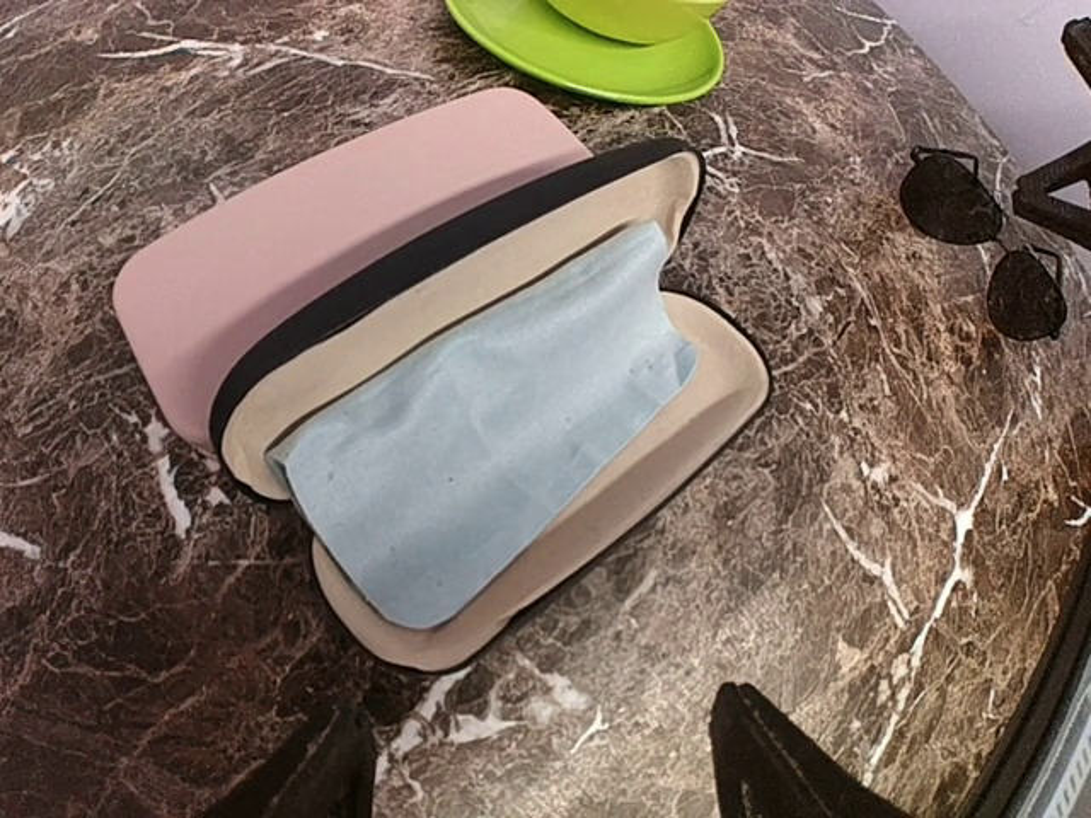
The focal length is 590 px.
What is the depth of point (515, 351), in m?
0.165
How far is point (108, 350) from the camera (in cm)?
16.1
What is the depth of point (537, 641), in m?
0.169
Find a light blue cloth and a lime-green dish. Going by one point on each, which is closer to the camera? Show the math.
Light blue cloth: at (433, 472), depth: about 15.9 cm
Lime-green dish: at (524, 33), depth: about 24.4 cm
Depths: 15.9 < 24.4
Closer to the camera: light blue cloth
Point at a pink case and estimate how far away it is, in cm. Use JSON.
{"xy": [222, 280], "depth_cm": 14.7}
